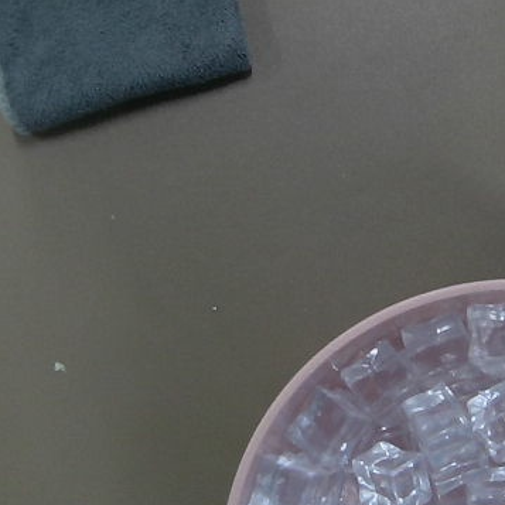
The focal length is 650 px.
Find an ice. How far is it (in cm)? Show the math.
Pixel: (392, 477)
Endpoints: (359, 488), (426, 472)
Size in the image = sqrt((426 - 359)^2 + (488 - 472)^2) = 69 px
Physical size ≈ 2.8 cm
Distance from the camera = focal length * physical size / size in the image = 650 * 2.8 / 69 = 26.4 cm
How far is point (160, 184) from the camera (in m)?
0.324
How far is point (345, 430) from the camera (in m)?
0.253
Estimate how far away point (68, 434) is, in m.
0.327
